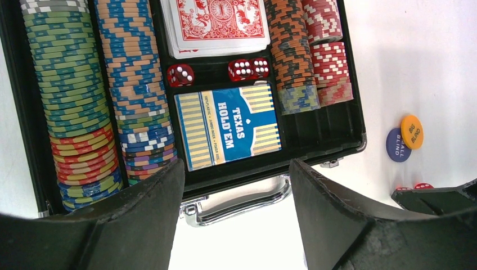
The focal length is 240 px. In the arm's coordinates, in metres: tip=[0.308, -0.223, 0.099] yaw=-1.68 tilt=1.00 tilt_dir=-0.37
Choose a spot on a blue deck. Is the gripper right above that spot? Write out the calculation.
Blue deck: at (230, 126)
Spot straight below the gripper: (210, 161)
Gap right in the picture ≈ 0.018 m
Gap up in the picture ≈ 0.030 m
Picture right, in the arm's axes = (cos(yaw), sin(yaw)) = (cos(-1.68), sin(-1.68)) = (-0.109, -0.994)
Picture up, in the arm's axes = (-sin(yaw), cos(yaw)) = (0.994, -0.109)
Move = gap right · picture right + gap up · picture up = 0.018 · (-0.109, -0.994) + 0.030 · (0.994, -0.109) = (0.028, -0.021) m
Goal = tip + move = (0.308, -0.223) + (0.028, -0.021) = (0.336, -0.244) m
Length of the move = √(0.028² + (-0.021)²) = 0.035 m
Lined up (within 0.02 m)? 0.035 ≥ 0.02, so no
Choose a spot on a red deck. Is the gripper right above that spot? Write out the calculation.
Red deck: at (219, 22)
Spot straight below the gripper: (210, 161)
Gap right in the picture ≈ 0.006 m
Gap up in the picture ≈ 0.122 m
Picture right, in the arm's axes = (cos(yaw), sin(yaw)) = (cos(-1.68), sin(-1.68)) = (-0.109, -0.994)
Picture up, in the arm's axes = (-sin(yaw), cos(yaw)) = (0.994, -0.109)
Move = gap right · picture right + gap up · picture up = 0.006 · (-0.109, -0.994) + 0.122 · (0.994, -0.109) = (0.121, -0.019) m
Goal = tip + move = (0.308, -0.223) + (0.121, -0.019) = (0.429, -0.242) m
Length of the move = √(0.121² + (-0.019)²) = 0.122 m
Lined up (within 0.02 m)? 0.122 ≥ 0.02, so no
